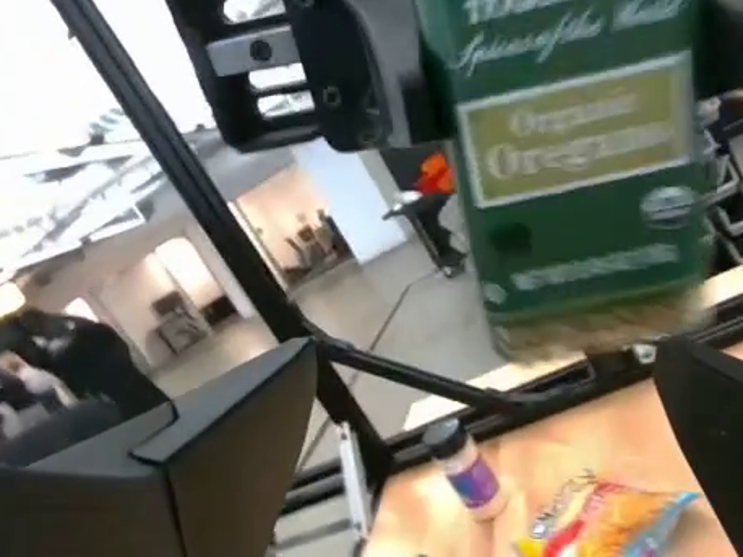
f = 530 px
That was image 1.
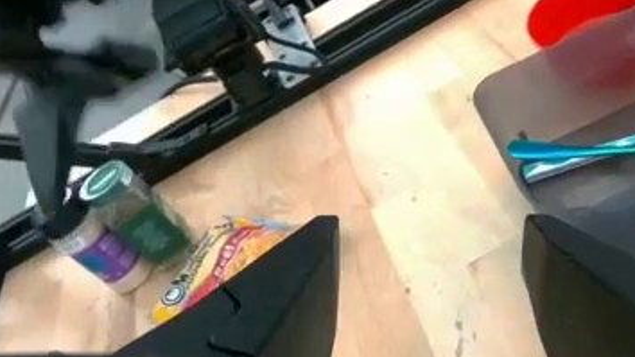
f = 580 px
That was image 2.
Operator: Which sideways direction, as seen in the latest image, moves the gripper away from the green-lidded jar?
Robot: right
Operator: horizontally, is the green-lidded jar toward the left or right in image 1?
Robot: right
